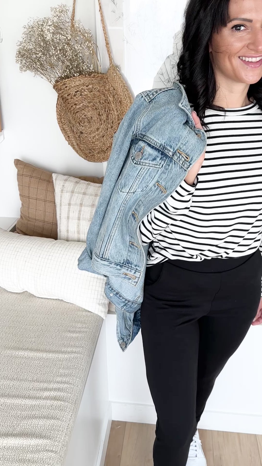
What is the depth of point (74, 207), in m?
1.695
